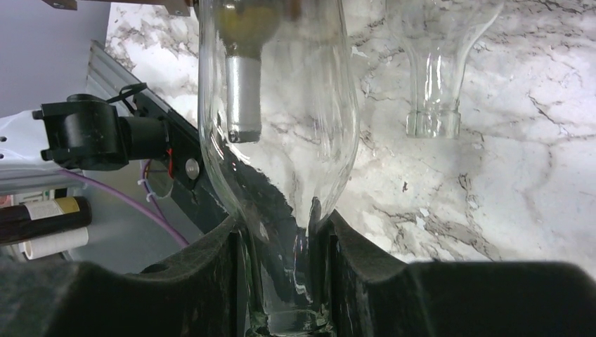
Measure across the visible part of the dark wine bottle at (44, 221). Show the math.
True size ~ 6.9 cm
Endpoints: (40, 201), (47, 234)
Apparent size = sqrt((47 - 40)**2 + (234 - 201)**2) = 34 px
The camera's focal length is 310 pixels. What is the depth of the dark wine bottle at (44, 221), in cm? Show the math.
Depth = focal length * true size / apparent size = 310 * 6.9 / 34 = 62.9 cm
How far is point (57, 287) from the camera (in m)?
0.033
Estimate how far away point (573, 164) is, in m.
0.199
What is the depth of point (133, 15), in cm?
49.0
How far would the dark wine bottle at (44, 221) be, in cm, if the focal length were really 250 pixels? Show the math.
Depth = focal length * true size / apparent size = 250 * 6.9 / 34 = 50.7 cm
